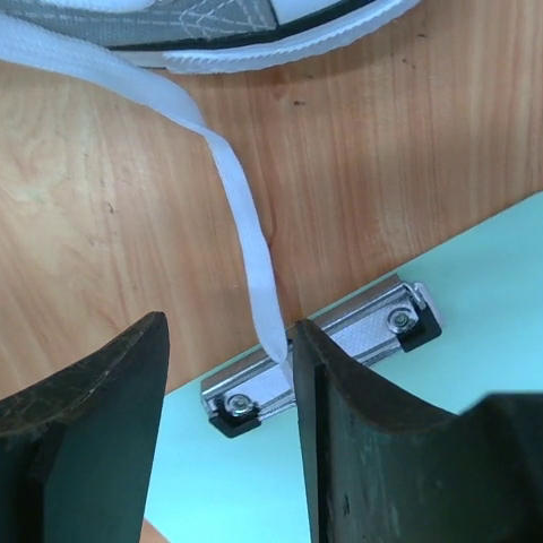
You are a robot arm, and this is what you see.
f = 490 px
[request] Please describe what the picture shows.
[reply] The picture shows two dark gripper jaws above a wood-grain surface, on which lie a pale green board with a metal clip and part of a grey and white shoe with a loose white lace.
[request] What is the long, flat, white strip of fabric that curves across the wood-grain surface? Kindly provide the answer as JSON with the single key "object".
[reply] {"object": "shoelace"}
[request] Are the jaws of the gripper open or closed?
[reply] The jaws of the gripper are open, with a clear gap between them.
[request] distance gripper fingertips→the silver clip located at (363, 335)? (Unit: cm) Round it. Reply in plain English.
[reply] The silver clip located at (363, 335) lies roughly 6 cm from the fingertips.
[request] For alignment with the mint-green clipboard located at (497, 339), would you move the gripper left or right? Reply in plain English.
[reply] With respect to the fingers, the mint-green clipboard located at (497, 339) is located on the right.
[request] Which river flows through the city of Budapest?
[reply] The Danube flows through Budapest.
